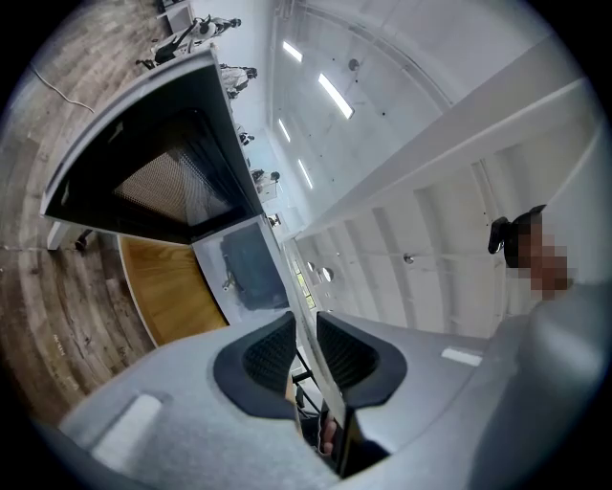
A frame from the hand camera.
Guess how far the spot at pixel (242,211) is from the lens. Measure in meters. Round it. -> 0.33m
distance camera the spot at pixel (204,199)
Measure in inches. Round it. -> 8in
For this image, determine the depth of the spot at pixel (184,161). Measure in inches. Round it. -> 5in
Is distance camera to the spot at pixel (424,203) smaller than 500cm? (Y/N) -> Y
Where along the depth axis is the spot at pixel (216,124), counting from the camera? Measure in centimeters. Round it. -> 10cm
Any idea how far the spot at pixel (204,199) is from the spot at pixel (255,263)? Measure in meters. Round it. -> 0.23m
